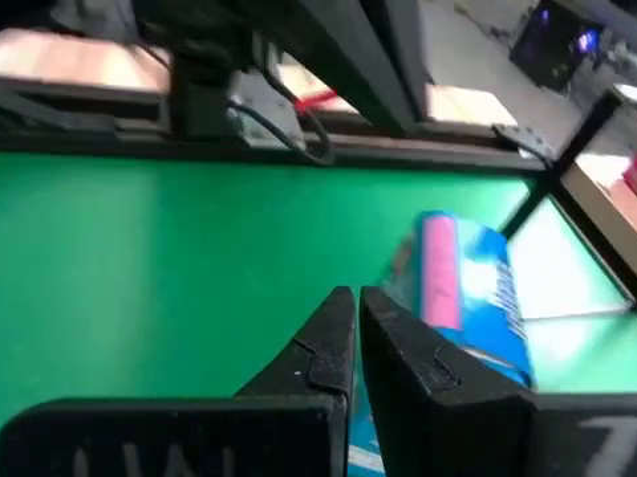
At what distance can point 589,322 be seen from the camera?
1.099ft

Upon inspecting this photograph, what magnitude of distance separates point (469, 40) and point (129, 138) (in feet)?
10.64

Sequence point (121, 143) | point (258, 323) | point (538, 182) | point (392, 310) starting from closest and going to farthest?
point (392, 310) → point (538, 182) → point (258, 323) → point (121, 143)

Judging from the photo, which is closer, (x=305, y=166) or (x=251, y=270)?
(x=251, y=270)

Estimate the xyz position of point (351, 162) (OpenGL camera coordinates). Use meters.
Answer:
(0.029, 0.069, -0.388)

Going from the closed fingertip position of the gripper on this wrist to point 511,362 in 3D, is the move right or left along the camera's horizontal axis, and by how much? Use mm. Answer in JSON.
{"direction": "right", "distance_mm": 48}

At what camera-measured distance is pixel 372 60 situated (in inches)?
4.18

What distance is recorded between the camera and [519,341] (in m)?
0.14

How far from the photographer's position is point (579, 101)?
2.77m

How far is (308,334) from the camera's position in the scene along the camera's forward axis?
78mm

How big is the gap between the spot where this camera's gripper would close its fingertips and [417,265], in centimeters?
5.9

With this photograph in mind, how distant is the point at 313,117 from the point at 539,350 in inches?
10.38

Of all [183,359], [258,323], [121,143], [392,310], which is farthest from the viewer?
[121,143]

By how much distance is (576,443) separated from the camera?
0.114 ft

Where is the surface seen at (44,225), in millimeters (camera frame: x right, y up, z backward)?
(-172, 8, -271)

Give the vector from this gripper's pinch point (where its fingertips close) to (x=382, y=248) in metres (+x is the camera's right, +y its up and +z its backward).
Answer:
(0.038, 0.010, -0.225)

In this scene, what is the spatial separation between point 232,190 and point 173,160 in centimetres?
5.3

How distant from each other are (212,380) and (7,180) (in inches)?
7.71

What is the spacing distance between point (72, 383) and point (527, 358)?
0.681 feet

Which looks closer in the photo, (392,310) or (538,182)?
(392,310)

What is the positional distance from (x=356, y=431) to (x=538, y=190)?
0.14m

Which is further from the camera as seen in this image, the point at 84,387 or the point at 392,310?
the point at 84,387

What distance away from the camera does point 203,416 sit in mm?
34

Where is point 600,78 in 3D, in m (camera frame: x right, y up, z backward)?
(1.913, 1.084, -2.864)

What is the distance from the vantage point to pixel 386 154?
0.40m

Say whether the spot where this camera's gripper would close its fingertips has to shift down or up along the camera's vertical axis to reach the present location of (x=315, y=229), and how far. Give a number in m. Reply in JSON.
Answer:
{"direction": "up", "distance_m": 0.025}

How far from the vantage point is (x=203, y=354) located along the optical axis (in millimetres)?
242
